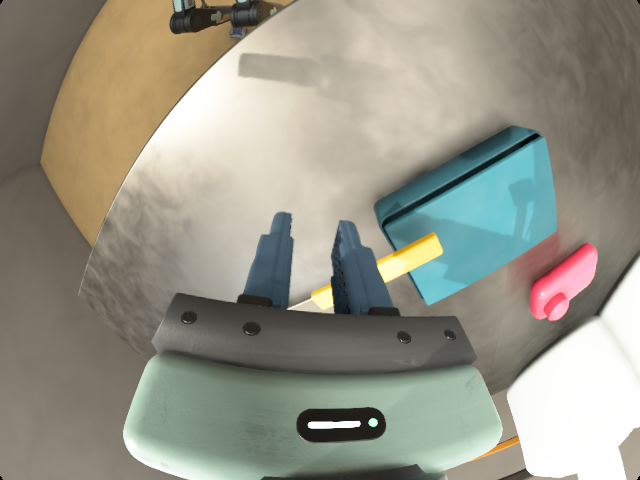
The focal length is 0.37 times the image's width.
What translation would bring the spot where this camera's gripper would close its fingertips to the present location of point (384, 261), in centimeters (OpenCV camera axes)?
(6.0, 2.1, 4.7)

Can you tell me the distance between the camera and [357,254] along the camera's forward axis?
0.12 metres

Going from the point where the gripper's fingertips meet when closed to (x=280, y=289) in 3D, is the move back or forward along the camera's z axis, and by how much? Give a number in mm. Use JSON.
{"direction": "back", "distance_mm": 66}

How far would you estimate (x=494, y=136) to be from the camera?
20.8 centimetres

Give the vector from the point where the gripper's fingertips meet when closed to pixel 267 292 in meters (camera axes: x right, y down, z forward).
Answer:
(-0.014, 0.022, -0.071)

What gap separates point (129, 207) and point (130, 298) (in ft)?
0.87

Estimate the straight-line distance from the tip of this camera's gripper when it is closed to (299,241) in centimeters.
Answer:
16.0

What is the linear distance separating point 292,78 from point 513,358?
31.20 inches

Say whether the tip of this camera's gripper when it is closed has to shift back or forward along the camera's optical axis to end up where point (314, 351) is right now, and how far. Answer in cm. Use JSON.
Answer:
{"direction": "back", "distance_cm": 9.8}

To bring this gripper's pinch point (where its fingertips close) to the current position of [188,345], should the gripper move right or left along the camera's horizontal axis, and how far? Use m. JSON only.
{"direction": "left", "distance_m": 0.027}

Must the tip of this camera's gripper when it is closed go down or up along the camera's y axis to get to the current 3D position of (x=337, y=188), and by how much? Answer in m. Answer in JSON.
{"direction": "up", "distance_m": 0.056}

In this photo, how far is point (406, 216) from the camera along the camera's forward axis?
21.6 cm

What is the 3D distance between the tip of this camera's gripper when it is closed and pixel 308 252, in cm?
16.7

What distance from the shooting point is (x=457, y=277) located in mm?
246

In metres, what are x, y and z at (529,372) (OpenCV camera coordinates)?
(0.575, 0.364, 0.404)

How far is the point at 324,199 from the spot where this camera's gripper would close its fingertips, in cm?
13.4

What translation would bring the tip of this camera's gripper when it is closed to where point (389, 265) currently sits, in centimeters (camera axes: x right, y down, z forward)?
(6.5, 2.5, 4.6)

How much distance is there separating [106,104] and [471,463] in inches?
126.60

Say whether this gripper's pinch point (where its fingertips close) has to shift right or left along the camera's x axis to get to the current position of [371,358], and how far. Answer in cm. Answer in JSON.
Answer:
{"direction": "right", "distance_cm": 1.8}

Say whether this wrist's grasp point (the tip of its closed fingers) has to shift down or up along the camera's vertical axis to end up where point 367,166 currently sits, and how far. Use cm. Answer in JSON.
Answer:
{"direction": "up", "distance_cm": 7.9}
